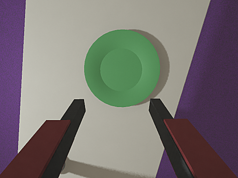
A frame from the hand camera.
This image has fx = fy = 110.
Tell me which of the plate at (122, 68) and the spot at pixel (7, 58) is more distant from the lens. Reply in plain English.
I'd go with the spot at pixel (7, 58).
Work out how far the spot at pixel (235, 49) is from the camera's viewpoint. Reply in plain English.
Maybe 106.4 centimetres.
Which is the more faraway one, the spot at pixel (171, 15) or the spot at pixel (80, 173)? Reply in plain English.
The more distant is the spot at pixel (80, 173).
What's the distance to the spot at pixel (132, 32) from the camera position? Reply in plain English.
Approximately 29.4 centimetres.
I want to know how far the spot at pixel (158, 160) is from the camera. Reply in plain English.
The spot at pixel (158, 160) sits about 34.9 centimetres away.
Tell me the distance from the viewpoint to the spot at pixel (143, 44). Reply in plain English.
Its depth is about 29.7 centimetres.
Q: distance between the spot at pixel (143, 44) and the plate at (122, 68)? Reply in plain English.
Around 8.6 centimetres, point to point.
